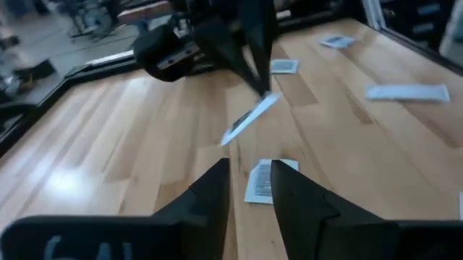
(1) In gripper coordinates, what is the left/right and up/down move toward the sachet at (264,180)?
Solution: right 2.3 cm, then down 7.8 cm
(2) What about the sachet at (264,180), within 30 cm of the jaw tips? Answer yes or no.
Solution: yes
